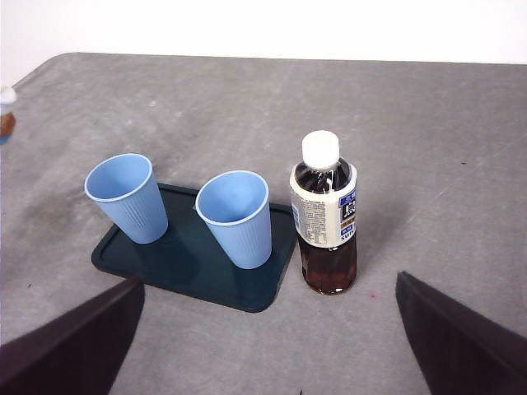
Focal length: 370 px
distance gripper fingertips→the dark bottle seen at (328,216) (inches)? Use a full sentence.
The gap between the jaw tips and the dark bottle seen at (328,216) is about 8.3in.
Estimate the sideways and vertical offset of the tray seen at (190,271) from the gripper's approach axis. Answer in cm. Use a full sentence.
The sideways and vertical offset from the gripper's axis to the tray seen at (190,271) is 10.2cm to the left and 19.0cm down.
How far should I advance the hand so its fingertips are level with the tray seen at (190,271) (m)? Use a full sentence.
The along-axis distance from the fingertips to the tray seen at (190,271) works out to 0.303m.
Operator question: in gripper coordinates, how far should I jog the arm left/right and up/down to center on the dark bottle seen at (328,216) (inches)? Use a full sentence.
In gripper coordinates, pointing the fingers straight at the dark bottle seen at (328,216) calls for a shift of 2.0in to the right and 2.5in down.
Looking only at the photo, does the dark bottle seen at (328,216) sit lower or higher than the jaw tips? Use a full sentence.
In the photo, the dark bottle seen at (328,216) appears higher than the jaw tips.
